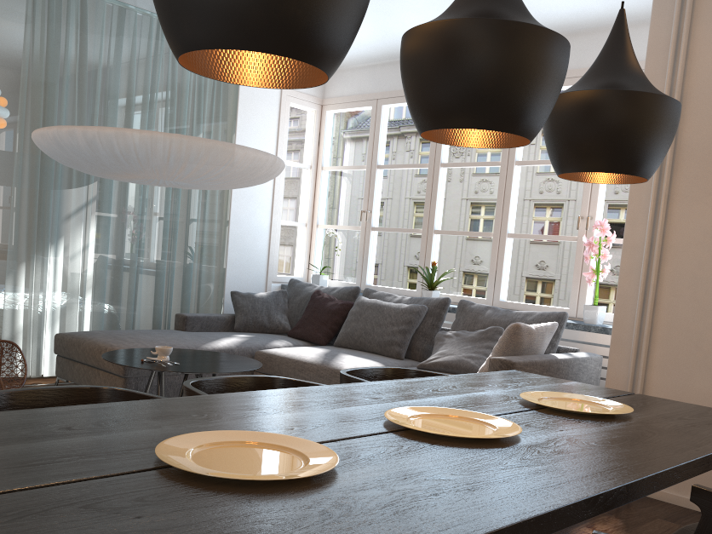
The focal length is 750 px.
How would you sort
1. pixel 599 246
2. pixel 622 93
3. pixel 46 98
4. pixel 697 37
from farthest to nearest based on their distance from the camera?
pixel 46 98 → pixel 599 246 → pixel 697 37 → pixel 622 93

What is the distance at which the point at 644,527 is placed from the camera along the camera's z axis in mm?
3329

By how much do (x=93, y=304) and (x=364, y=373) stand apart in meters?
3.32

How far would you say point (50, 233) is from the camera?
5329 millimetres

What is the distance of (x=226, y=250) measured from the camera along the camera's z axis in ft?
21.1

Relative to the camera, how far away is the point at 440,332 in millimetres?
5031

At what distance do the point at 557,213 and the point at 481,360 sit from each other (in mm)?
59913

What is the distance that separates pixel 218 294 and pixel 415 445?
4.88 m

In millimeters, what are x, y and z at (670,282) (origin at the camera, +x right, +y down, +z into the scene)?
(1601, 80, 3847)

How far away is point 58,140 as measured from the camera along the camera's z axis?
13.3 feet

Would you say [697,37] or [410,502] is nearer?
[410,502]

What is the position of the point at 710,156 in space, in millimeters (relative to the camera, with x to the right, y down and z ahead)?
(1740, -539, 3767)

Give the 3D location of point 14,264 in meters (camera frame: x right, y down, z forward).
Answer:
(-2.33, -0.02, 5.16)

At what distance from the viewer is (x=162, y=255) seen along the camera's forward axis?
599 cm

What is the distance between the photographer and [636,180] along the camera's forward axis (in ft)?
8.12

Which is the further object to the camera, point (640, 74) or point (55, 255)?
point (55, 255)

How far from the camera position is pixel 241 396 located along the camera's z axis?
2.09m

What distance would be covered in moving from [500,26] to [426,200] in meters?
4.49

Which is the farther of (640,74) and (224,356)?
(224,356)

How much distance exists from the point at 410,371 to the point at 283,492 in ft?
5.88

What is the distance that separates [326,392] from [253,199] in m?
4.50

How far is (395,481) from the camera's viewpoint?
1391mm

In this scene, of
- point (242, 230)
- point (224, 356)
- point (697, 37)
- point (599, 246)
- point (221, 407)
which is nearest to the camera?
point (221, 407)
